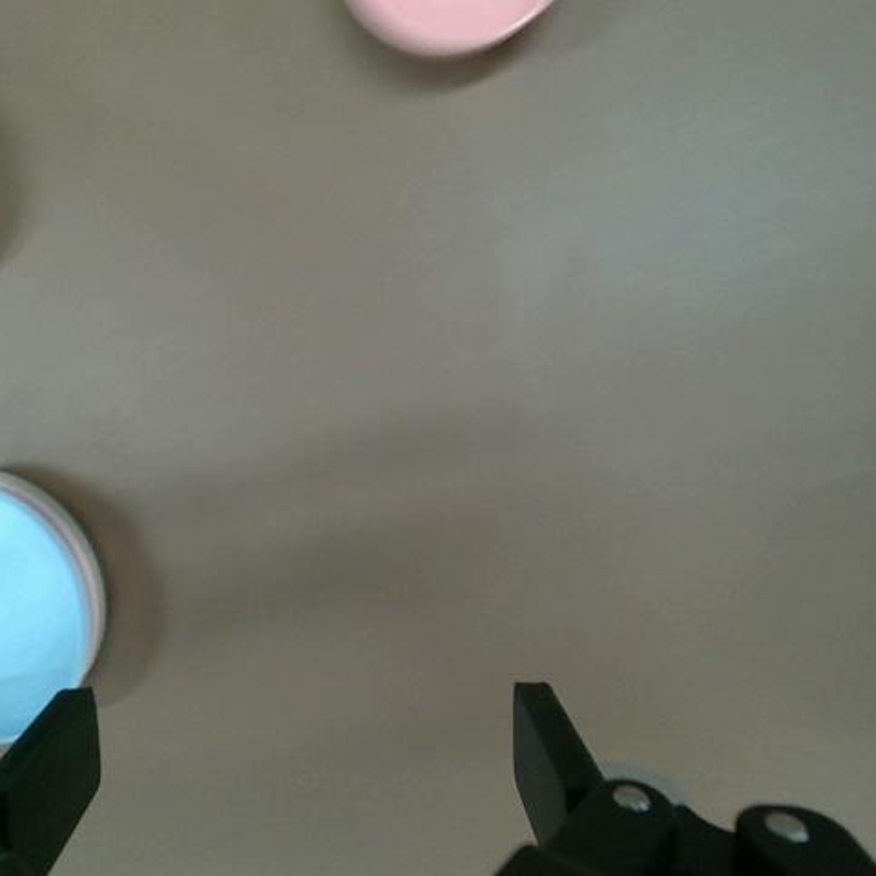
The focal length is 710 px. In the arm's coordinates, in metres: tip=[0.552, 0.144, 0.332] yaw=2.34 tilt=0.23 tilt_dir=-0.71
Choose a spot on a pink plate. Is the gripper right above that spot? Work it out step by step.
Pink plate: at (480, 28)
Going straight down, the gripper lands at: (440, 463)
Gap right in the picture ≈ 0.026 m
Gap up in the picture ≈ 0.266 m
Picture right, in the arm's axes = (cos(yaw), sin(yaw)) = (cos(2.34), sin(2.34)) = (-0.696, 0.718)
Picture up, in the arm's axes = (-sin(yaw), cos(yaw)) = (-0.718, -0.696)
Move = gap right * picture right + gap up * picture up = 0.026 * (-0.696, 0.718) + 0.266 * (-0.718, -0.696) = (-0.209, -0.166) m
Target = tip + move = (0.552, 0.144) + (-0.209, -0.166) = (0.343, -0.022) m
Length of the move = sqrt((-0.209)^2 + (-0.166)^2) = 0.267 m
Lined up (within 0.02 m)? 0.267 >= 0.02, so no
